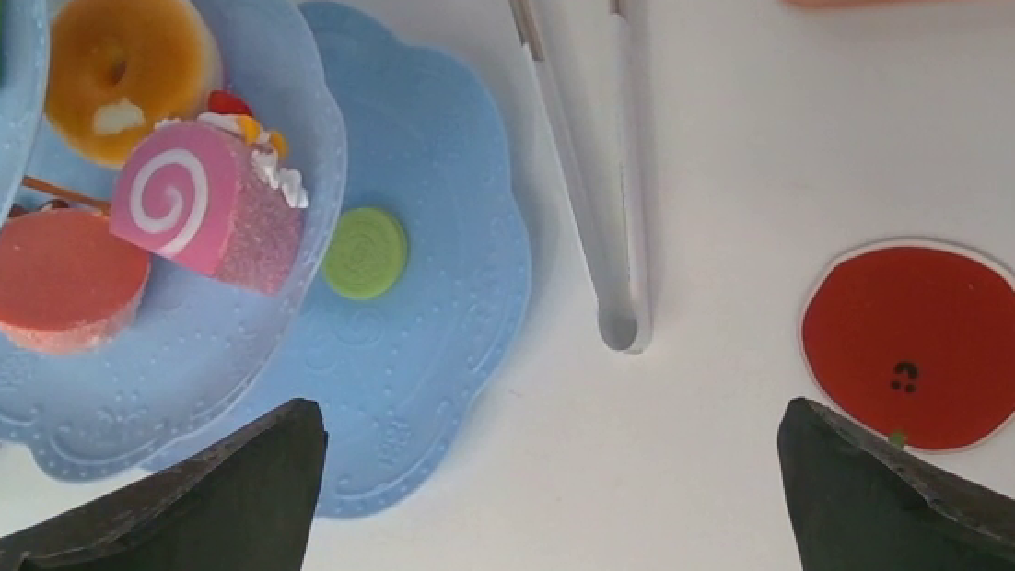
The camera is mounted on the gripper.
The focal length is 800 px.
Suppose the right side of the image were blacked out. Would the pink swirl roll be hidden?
No
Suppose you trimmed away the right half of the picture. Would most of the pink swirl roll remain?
Yes
